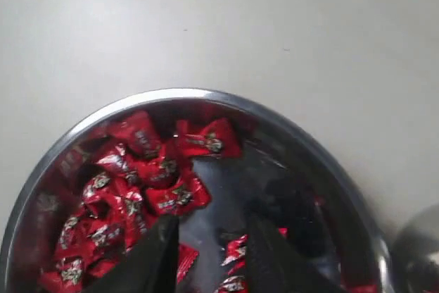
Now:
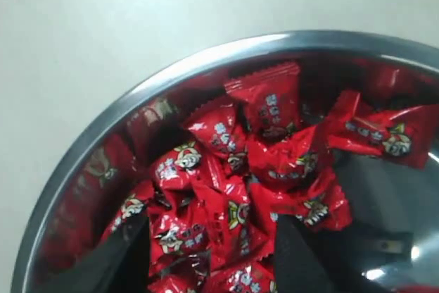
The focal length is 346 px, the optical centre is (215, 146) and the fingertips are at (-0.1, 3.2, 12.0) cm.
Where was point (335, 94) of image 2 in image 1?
[177, 124]
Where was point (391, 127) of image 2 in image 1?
[207, 135]
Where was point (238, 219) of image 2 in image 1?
[133, 209]
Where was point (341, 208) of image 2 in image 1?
[199, 191]
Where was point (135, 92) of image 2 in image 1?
[57, 145]
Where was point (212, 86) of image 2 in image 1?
[104, 134]
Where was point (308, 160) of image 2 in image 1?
[167, 165]
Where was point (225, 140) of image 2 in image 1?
[120, 164]
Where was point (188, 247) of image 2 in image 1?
[111, 238]
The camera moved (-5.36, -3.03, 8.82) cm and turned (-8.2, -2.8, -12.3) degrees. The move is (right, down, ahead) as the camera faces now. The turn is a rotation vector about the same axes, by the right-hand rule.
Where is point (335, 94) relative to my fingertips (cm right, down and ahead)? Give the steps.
Same point in image 1: (177, 124)
Lens distortion: small
Without the rotation = (177, 124) rotated by (8.2, 2.8, 12.3) degrees = (204, 68)
Disparity in x = 204 - 335 = -131 px
Pixels from centre = 204 - 215 = -11 px
Depth = (focal length · move right - pixels from centre · move ahead) / disparity = (346 · (-5.36) - (-11) · 8.82) / (-131) = (-1854.56 - (-97.02)) / (-131) = -1757.54 / (-131) = 13.4 cm
Right of the camera = (x - centre x) · depth / focal length = (335 - 215) · 13.4 / 346 = 4.6 cm
Down from the camera = (y - centre y) · depth / focal length = (94 - 146) · 13.4 / 346 = -2.0 cm
Offset = (right, down, depth) - fingertips = (4.6, -2.0, 13.4) - (-0.1, 3.2, 12.0) = (4.7, -5.2, 1.4) cm
Would closing now pinch that exact spot? no
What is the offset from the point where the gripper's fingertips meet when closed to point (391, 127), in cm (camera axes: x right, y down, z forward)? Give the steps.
Same point in image 1: (207, 135)
Lens distortion: small
Without the rotation = (207, 135) rotated by (8.2, 2.8, 12.3) degrees = (232, 86)
Disparity in x = 232 - 391 = -159 px
Pixels from centre = 232 - 215 = 17 px
Depth = (focal length · move right - pixels from centre · move ahead) / disparity = (346 · (-5.36) - 17 · 8.82) / (-159) = (-1854.56 - 149.94) / (-159) = -2004.5 / (-159) = 12.6 cm
Right of the camera = (x - centre x) · depth / focal length = (391 - 215) · 12.6 / 346 = 6.4 cm
Down from the camera = (y - centre y) · depth / focal length = (127 - 146) · 12.6 / 346 = -0.7 cm
Offset = (right, down, depth) - fingertips = (6.4, -0.7, 12.6) - (-0.1, 3.2, 12.0) = (6.5, -3.9, 0.6) cm
Would closing now pinch that exact spot? no
